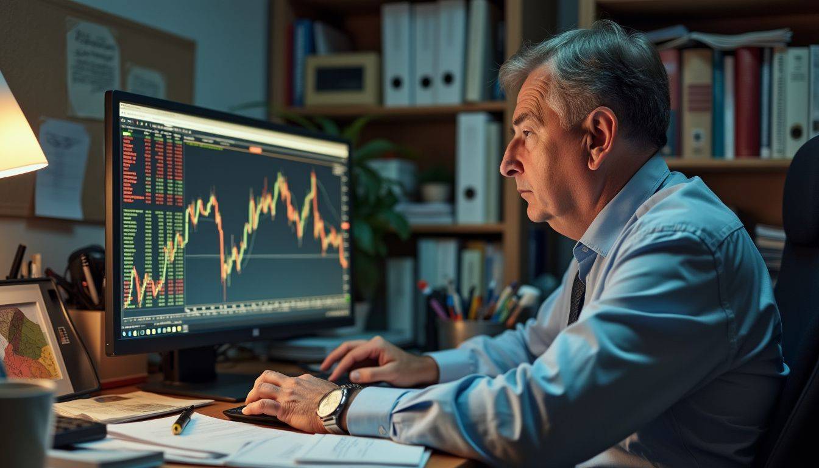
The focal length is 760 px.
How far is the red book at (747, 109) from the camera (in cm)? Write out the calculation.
Edges: (748, 47), (747, 157)
True size ≈ 26.4 cm
Size in the image = √((748 − 747)² + (157 − 47)²) = 110 px
Depth = focal length × true size / size in the image = 760 × 26.4 / 110 = 182.4 cm
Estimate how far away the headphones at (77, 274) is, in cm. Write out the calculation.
Edges: (89, 245), (89, 310)
True size ≈ 11.2 cm
Size in the image = 310 − 245 = 65 px
Depth = focal length × true size / size in the image = 760 × 11.2 / 65 = 131.0 cm
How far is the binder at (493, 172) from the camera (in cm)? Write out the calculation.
Edges: (495, 120), (493, 223)
True size ≈ 27.0 cm
Size in the image = √((495 − 493)² + (223 − 120)²) = 103 px
Depth = focal length × true size / size in the image = 760 × 27.0 / 103 = 199.2 cm
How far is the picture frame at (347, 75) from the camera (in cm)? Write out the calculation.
Edges: (305, 79), (380, 79)
True size ≈ 20.8 cm
Size in the image = 380 − 305 = 75 px
Depth = focal length × true size / size in the image = 760 × 20.8 / 75 = 210.8 cm
